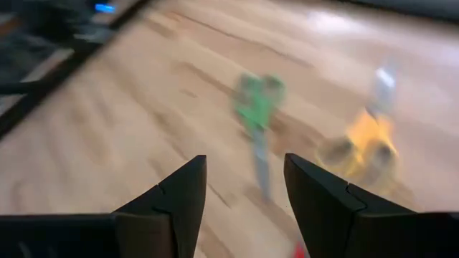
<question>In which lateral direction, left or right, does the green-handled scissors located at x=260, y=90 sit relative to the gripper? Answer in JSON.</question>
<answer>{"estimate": "right"}</answer>
